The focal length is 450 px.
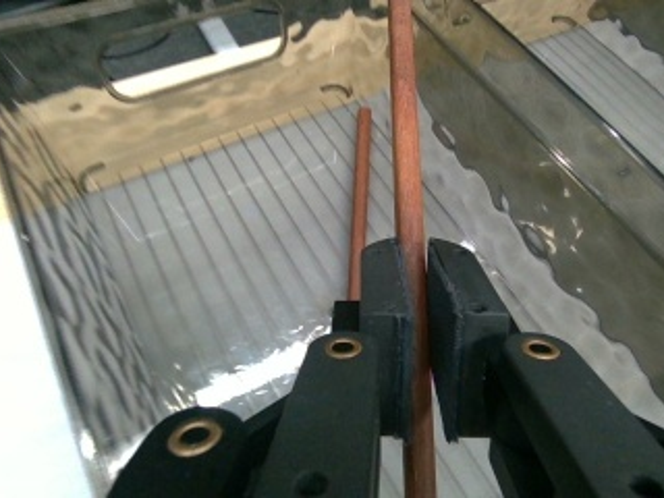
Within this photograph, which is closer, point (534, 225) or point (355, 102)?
point (534, 225)

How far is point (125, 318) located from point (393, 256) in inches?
5.42

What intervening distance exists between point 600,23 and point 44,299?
358mm

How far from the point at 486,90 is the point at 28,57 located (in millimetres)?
174

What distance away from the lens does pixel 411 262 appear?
0.316 feet

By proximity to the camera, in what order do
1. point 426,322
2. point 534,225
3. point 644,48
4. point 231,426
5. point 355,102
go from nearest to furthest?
1. point 231,426
2. point 426,322
3. point 534,225
4. point 355,102
5. point 644,48

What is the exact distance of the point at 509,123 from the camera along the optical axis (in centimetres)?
15.8

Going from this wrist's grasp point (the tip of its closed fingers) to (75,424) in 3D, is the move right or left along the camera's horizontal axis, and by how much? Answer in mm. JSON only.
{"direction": "left", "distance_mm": 76}

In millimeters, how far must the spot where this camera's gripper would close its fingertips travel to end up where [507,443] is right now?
50

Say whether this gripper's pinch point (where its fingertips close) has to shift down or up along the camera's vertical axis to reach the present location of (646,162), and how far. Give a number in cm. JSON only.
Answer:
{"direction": "up", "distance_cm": 3.7}

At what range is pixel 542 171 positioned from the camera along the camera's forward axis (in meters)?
0.15

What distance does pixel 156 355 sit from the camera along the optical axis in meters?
0.19

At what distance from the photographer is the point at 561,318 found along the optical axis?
0.17 m

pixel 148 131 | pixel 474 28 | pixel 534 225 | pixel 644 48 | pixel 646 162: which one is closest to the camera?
pixel 646 162

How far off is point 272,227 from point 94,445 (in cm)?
12.8

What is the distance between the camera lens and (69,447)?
0.567 feet

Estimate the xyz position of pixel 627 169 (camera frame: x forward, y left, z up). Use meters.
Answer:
(0.148, -0.104, 0.028)

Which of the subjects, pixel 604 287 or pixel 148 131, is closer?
pixel 604 287

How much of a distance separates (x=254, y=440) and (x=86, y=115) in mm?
196

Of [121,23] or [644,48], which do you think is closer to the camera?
[121,23]

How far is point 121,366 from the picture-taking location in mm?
150

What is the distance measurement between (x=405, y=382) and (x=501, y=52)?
157mm

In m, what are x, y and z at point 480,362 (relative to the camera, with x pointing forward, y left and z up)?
(0.076, -0.026, -0.020)

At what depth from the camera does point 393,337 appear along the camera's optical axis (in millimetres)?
77

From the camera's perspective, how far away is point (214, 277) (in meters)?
0.20

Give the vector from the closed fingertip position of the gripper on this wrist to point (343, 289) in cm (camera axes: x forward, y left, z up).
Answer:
(8.8, 1.5, -1.1)

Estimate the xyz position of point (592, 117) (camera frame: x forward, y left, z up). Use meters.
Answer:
(0.154, -0.094, 0.048)
